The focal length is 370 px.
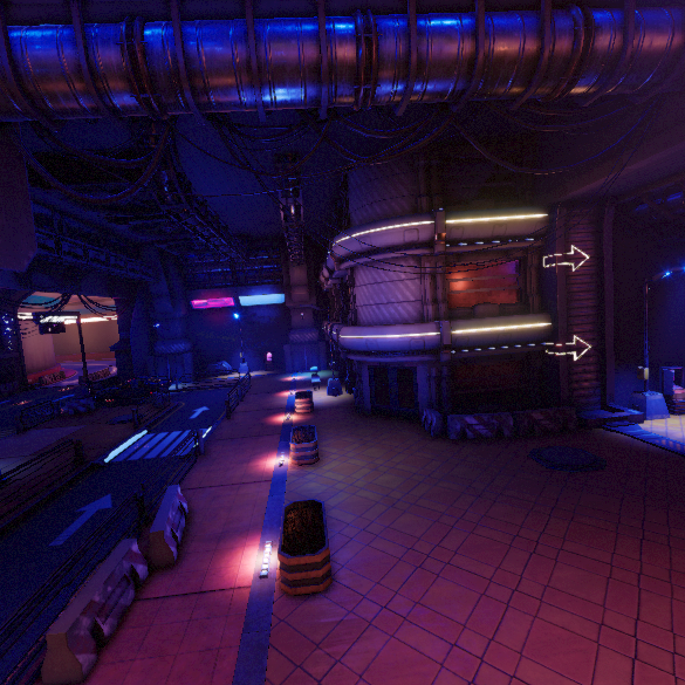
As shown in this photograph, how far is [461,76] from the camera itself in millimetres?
8903

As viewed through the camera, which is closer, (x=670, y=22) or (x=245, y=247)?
(x=670, y=22)

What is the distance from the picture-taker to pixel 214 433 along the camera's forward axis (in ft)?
59.8

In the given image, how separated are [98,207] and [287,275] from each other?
1810 cm

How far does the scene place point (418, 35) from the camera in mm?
8393

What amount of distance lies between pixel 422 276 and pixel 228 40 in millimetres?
11379

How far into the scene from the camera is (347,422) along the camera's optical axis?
18.6m

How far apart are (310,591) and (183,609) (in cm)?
249

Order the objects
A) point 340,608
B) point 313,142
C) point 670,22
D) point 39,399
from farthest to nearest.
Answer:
point 39,399 > point 313,142 > point 670,22 > point 340,608

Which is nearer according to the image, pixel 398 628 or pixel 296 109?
pixel 398 628

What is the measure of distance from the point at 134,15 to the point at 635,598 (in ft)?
50.6

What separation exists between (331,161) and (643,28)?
11.8 metres

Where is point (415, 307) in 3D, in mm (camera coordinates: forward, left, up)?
(17262, -3288, 1595)

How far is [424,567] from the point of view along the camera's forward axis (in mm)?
7899

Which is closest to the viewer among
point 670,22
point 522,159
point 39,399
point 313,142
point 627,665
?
point 627,665

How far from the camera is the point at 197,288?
3768 centimetres

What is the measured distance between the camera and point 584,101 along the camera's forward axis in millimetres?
10122

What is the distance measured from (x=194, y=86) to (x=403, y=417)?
15288 mm

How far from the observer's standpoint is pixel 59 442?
18687 mm

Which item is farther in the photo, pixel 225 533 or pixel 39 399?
pixel 39 399

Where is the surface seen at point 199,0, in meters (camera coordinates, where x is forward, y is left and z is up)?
(8.03, 3.09, 7.36)

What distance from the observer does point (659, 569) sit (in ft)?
24.5

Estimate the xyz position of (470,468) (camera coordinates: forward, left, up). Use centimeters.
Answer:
(1245, -418, -417)
